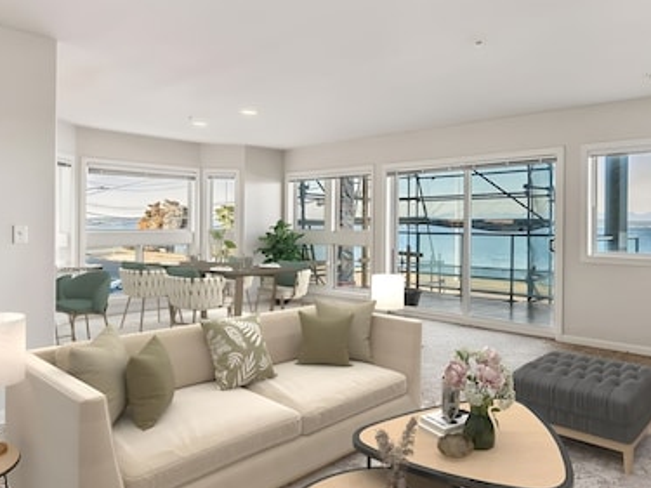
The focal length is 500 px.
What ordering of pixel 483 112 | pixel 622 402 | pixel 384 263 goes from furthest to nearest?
pixel 384 263 > pixel 483 112 > pixel 622 402

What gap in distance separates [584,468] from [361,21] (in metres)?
2.95

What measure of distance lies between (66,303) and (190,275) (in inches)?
48.4

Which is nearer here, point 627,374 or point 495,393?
point 495,393

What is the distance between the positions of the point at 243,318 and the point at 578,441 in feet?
7.18

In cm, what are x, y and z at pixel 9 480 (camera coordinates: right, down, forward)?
(-146, 109, 257)

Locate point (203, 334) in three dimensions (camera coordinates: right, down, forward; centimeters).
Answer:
(-69, 51, 303)

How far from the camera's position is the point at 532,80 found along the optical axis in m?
4.28

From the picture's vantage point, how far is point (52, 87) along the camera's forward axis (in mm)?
3704

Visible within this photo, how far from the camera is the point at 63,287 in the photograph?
5.62 metres

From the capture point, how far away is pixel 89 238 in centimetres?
749

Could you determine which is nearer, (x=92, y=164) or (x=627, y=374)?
(x=627, y=374)

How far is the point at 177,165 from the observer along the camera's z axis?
26.9ft

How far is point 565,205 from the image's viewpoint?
5.37 meters

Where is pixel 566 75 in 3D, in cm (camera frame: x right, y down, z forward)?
(208, -145, 408)

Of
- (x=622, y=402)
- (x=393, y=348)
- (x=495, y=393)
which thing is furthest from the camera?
(x=393, y=348)

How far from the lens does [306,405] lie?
271cm

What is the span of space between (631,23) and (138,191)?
6968 mm

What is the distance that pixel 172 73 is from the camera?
4.49 m

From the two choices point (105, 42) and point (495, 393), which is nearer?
point (495, 393)

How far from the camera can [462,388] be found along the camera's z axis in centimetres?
202

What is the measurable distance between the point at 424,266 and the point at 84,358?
5.36 m

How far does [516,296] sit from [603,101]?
2550 millimetres
